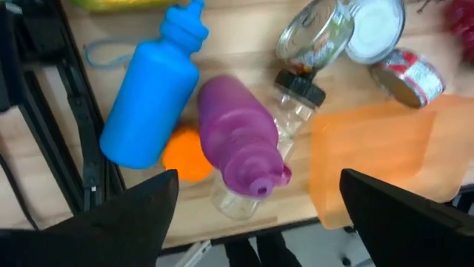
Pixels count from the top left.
If someone wrongly assumed the purple bottle at (241, 144) and the orange ball were equally far from the camera, would they underestimate or overestimate how big the purple bottle at (241, 144) is compared with the orange ball?
Answer: overestimate
Does the purple bottle at (241, 144) fail to be nearer the lens than the orange ball?
Answer: no
If pixels are streamed from the bottom row upward, does the blue bottle at (148, 96) arrive before the purple bottle at (241, 144)?
Answer: no
If this photo were rotated a quarter turn clockwise, would the purple bottle at (241, 144) end up below or above the blue bottle at (148, 96)?
Answer: below
Suppose the wrist-camera picture is spun 180 degrees. Of the purple bottle at (241, 144) or the blue bottle at (148, 96), which ends up closer to the image's top?
Answer: the purple bottle
Tap the purple bottle at (241, 144) on its left side, camera view. Does the purple bottle at (241, 144) end up closer or farther, relative to the blue bottle at (148, 96)?
Answer: farther
